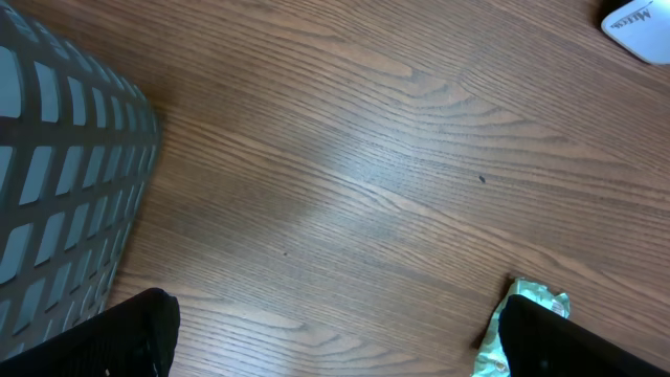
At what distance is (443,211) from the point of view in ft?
1.18

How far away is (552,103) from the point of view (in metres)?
0.36

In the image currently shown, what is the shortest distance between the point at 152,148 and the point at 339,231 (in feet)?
0.62

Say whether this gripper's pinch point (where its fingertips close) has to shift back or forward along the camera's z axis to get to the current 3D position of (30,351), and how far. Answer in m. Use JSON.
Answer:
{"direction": "back", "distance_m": 0.035}

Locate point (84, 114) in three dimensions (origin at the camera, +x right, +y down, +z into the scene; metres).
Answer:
(-0.124, -0.037, 0.165)

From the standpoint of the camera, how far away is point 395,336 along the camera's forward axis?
371 millimetres

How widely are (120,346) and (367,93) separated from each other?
302 mm

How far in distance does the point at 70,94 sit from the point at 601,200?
475 millimetres

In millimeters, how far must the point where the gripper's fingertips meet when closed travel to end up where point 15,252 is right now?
145

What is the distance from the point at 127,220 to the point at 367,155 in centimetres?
22.7

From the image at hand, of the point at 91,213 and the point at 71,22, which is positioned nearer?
the point at 91,213

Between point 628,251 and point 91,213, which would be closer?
point 91,213

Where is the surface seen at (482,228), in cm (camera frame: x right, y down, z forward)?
(15.6, 4.2, 36.5)

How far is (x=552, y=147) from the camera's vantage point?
0.36 m

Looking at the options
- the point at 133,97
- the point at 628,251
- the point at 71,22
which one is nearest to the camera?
the point at 133,97

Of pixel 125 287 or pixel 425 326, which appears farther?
pixel 425 326

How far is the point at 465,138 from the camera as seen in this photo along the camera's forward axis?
35.1 cm

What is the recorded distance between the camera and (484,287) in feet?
1.23

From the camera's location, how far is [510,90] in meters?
0.35

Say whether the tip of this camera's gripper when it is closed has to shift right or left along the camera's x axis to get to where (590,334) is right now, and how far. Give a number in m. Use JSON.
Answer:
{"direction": "right", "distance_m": 0.054}

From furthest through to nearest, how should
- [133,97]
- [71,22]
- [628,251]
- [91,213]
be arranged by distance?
[628,251]
[71,22]
[133,97]
[91,213]

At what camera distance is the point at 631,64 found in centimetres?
35.9

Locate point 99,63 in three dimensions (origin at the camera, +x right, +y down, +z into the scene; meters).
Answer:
(-0.149, -0.079, 0.211)

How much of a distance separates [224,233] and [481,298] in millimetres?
285

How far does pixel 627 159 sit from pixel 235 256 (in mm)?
437

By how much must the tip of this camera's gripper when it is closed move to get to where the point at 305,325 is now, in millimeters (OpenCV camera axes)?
(-33, 110, 264)

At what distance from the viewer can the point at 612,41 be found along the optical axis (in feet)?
1.16
